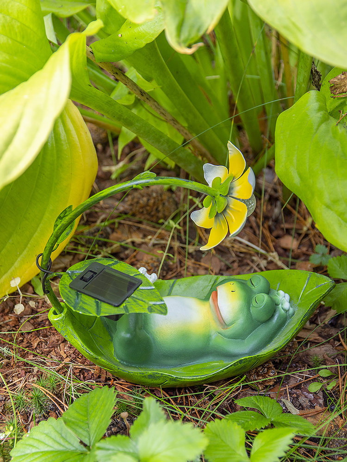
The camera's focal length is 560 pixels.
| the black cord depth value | 48.3cm |
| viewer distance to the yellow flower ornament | 48.1cm |
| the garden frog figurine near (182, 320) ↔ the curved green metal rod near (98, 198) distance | 15.7cm |
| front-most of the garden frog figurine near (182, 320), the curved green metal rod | the curved green metal rod |
